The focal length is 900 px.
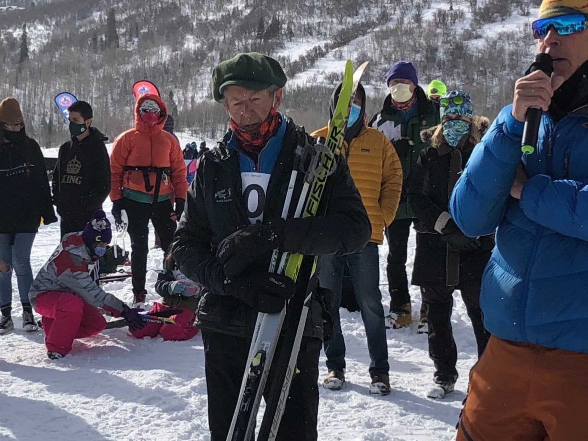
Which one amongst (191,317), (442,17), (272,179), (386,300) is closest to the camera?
(272,179)

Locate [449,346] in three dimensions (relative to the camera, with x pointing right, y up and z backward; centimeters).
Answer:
(112, -93, -671)

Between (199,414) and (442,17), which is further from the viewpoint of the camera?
(442,17)

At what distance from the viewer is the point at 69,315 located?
25.2ft

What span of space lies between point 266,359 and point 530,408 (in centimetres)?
90

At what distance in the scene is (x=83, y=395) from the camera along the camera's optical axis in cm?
656

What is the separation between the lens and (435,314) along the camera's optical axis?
660 cm

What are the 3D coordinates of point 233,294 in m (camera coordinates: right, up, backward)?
(-0.21, -0.26, -3.16)

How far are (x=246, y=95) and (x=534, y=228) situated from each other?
3.63ft

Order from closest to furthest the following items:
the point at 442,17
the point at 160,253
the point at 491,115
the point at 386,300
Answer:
the point at 386,300
the point at 160,253
the point at 491,115
the point at 442,17

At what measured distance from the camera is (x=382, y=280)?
11129mm

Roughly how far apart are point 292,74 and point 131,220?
4513cm

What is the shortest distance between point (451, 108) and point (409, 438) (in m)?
2.36

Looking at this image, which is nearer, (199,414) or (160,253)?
(199,414)

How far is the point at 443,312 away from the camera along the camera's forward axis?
659cm

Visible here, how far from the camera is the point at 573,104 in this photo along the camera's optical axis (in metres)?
2.79

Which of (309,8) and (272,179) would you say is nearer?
(272,179)

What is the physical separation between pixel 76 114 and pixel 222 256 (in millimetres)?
6123

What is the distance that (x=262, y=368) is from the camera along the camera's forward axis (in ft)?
10.4

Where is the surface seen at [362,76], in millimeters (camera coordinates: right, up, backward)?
(266, 578, -3816)

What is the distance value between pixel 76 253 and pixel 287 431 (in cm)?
498

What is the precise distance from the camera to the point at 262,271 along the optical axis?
3263mm

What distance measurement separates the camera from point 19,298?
990cm
